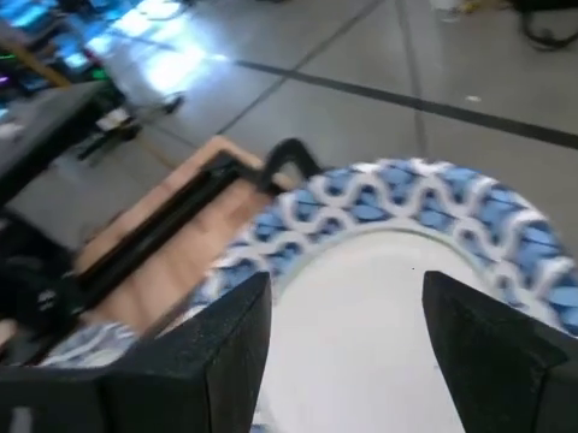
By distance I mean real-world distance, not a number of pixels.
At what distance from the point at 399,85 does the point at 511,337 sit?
2155 millimetres

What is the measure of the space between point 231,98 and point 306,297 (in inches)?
111.66

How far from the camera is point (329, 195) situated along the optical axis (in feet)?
0.784

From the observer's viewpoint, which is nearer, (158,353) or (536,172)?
(158,353)

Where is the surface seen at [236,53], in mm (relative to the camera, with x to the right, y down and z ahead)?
(-455, -1439, 3503)

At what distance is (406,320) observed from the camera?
7.64 inches

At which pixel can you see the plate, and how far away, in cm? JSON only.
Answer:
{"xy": [414, 257], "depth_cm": 20.9}

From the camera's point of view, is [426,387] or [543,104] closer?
[426,387]

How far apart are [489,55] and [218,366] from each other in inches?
85.38

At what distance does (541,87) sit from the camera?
1.540 meters

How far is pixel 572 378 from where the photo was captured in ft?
0.171

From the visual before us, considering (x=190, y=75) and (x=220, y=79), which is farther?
(x=190, y=75)

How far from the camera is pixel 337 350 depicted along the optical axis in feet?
0.668

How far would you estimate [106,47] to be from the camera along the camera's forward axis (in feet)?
14.347

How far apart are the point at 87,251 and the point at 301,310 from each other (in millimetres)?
625

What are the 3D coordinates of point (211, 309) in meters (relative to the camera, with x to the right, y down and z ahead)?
(-0.016, 0.019, 0.082)

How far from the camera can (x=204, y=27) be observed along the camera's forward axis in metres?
4.418

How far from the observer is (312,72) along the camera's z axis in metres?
2.602
